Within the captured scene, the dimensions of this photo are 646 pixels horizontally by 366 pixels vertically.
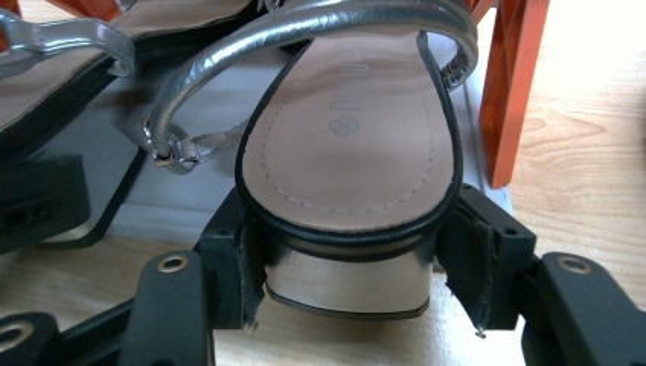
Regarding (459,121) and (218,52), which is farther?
(459,121)

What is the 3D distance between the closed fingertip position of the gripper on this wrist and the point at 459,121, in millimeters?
77

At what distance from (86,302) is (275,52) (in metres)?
0.153

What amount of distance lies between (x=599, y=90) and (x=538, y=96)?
3.1cm

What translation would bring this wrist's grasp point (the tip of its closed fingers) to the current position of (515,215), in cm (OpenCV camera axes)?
(7.0, 0.7, 2.2)

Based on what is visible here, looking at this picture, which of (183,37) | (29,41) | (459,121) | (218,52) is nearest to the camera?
(218,52)

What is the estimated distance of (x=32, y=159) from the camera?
9.9 cm

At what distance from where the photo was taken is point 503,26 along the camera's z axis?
0.125 meters

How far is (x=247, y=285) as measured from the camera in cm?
6.9

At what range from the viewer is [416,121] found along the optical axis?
0.247ft

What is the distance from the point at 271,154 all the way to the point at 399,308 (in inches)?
1.88

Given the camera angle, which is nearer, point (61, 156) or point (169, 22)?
point (61, 156)

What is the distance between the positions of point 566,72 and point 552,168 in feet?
0.233

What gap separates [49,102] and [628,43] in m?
0.280

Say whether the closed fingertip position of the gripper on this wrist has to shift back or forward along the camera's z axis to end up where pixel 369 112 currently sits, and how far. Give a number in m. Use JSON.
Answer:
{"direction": "back", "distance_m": 0.034}

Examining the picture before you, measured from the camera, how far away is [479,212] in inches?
2.78

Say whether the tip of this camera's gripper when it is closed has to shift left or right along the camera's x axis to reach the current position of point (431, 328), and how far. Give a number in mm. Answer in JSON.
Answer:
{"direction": "right", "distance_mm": 29}

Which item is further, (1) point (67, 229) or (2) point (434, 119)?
(1) point (67, 229)

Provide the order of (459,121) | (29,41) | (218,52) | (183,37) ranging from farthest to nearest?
(183,37) → (459,121) → (29,41) → (218,52)

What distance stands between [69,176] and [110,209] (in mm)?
33

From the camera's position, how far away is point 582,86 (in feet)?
0.566

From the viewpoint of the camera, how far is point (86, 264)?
137 mm

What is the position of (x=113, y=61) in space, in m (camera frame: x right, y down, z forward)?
(-0.076, -0.044, 0.120)

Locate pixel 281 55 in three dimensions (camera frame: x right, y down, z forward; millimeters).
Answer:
(-24, -73, 191)

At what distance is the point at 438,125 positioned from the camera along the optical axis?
7.4cm

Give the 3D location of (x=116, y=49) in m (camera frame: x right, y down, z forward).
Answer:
(-0.067, -0.043, 0.107)

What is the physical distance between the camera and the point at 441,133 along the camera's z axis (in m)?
0.073
